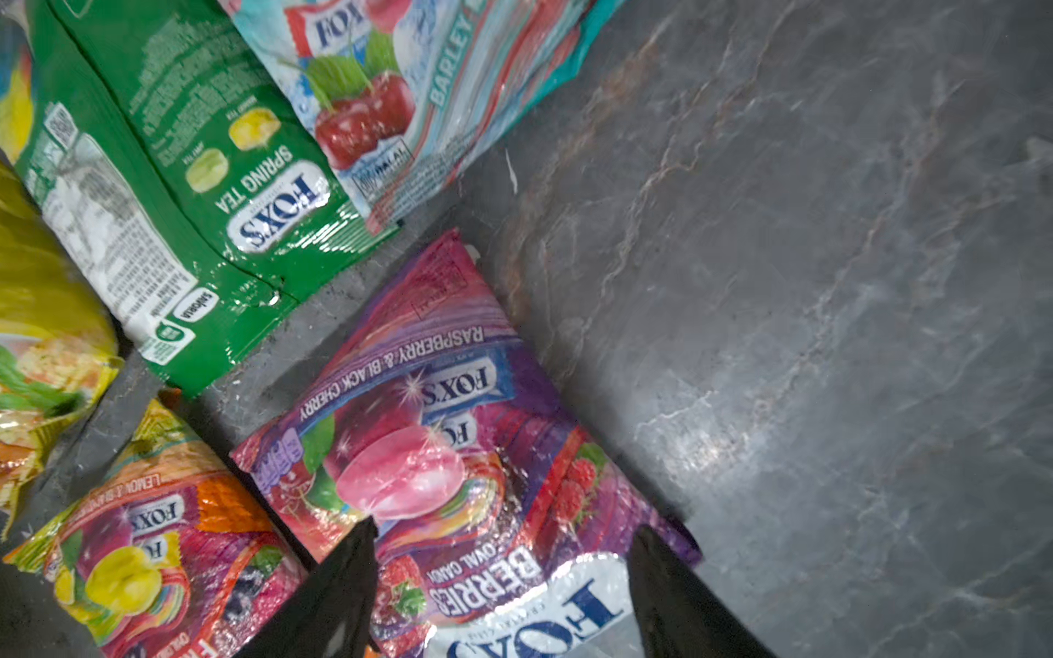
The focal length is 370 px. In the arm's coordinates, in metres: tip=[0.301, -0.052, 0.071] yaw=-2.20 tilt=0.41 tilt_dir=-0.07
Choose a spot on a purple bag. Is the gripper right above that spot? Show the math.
Purple bag: at (456, 434)
Where the gripper would land: (522, 472)
Offset right in the picture ≈ -0.024 m
Offset up in the picture ≈ 0.012 m
Picture right, in the arm's axes = (cos(yaw), sin(yaw)) = (cos(-2.20), sin(-2.20)) = (-0.589, -0.808)
Picture up, in the arm's axes = (-sin(yaw), cos(yaw)) = (0.808, -0.589)
Move = offset right × picture right + offset up × picture up = -0.024 × (-0.589, -0.808) + 0.012 × (0.808, -0.589) = (0.024, 0.012) m
New position = tip + move = (0.301, -0.052) + (0.024, 0.012) = (0.325, -0.040) m
Length of the move = √(0.024² + 0.012²) = 0.027 m
Lined up (within 0.02 m)? 0.027 ≥ 0.02, so no
